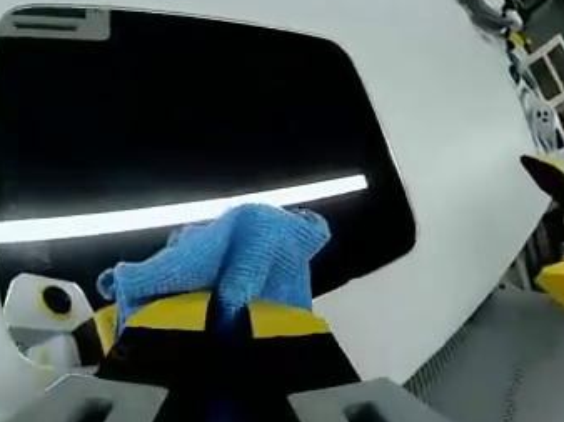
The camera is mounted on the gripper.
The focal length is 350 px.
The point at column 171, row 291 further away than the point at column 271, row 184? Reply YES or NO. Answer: NO
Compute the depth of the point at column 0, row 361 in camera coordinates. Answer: 89 mm
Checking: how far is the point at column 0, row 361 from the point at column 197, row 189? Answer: 109 mm
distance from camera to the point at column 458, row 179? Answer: 305 mm
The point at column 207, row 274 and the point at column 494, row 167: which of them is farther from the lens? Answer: the point at column 494, row 167
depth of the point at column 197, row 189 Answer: 148 mm
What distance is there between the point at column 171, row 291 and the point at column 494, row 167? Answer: 413 mm
